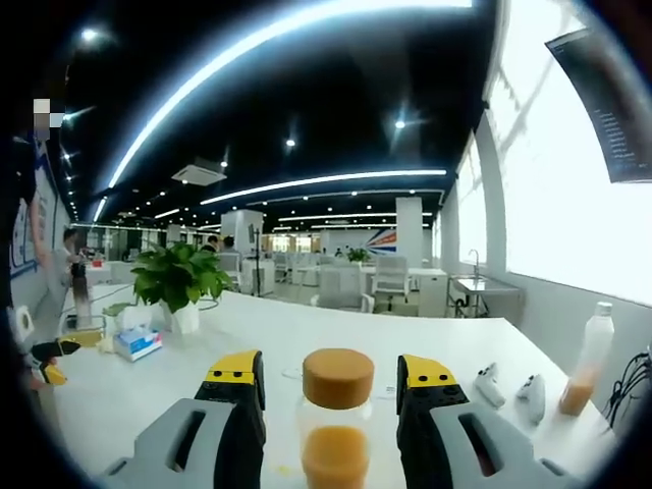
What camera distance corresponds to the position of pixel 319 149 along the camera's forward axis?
334.8 centimetres

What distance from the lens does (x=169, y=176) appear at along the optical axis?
3.504 meters

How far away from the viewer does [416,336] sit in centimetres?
66.6

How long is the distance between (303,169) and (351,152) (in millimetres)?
1100

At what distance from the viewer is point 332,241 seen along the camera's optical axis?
15.485 feet

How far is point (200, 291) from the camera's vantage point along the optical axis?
0.550 m

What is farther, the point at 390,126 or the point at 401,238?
the point at 401,238

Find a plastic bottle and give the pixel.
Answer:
(590, 359)

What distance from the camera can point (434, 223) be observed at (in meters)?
4.855

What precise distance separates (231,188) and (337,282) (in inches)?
146.91

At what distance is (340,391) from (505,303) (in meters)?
1.997

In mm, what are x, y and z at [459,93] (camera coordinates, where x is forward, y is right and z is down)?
(1761, 1505, -1935)

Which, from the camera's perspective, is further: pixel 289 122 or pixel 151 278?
pixel 289 122

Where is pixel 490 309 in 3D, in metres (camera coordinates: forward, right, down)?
(1.766, 1.598, 0.587)

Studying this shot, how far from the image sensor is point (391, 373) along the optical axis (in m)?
0.453

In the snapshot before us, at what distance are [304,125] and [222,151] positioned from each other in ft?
5.135

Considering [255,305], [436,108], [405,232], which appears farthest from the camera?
[405,232]

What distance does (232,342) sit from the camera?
1.916ft
